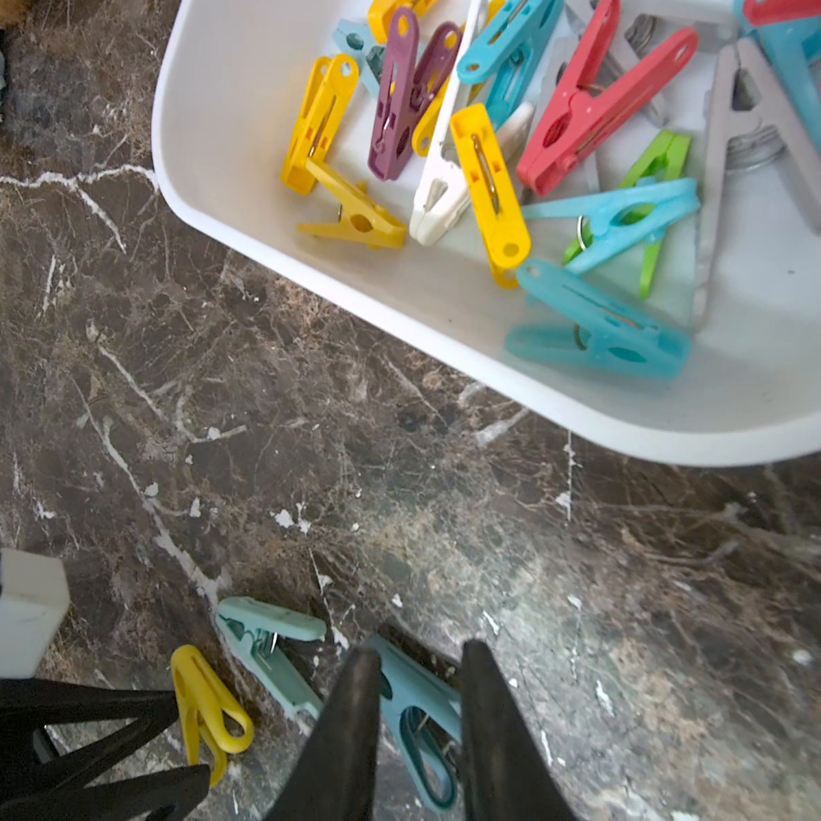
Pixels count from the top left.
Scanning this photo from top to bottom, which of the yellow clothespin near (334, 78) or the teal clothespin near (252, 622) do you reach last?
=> the teal clothespin
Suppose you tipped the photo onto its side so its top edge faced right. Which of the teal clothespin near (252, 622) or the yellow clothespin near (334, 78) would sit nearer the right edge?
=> the yellow clothespin
